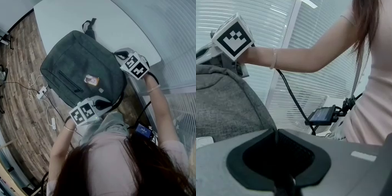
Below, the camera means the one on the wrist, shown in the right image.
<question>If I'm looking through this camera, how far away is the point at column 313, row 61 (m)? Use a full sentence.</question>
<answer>In this image, the depth of the point at column 313, row 61 is roughly 0.243 m.</answer>
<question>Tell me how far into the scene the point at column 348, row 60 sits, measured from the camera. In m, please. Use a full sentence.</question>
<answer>From the lens, the point at column 348, row 60 is about 0.750 m away.</answer>
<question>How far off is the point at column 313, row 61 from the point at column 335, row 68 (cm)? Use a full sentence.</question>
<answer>A straight line from the point at column 335, row 68 to the point at column 313, row 61 would be 57.9 cm long.</answer>
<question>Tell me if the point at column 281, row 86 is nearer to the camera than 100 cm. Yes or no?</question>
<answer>yes</answer>
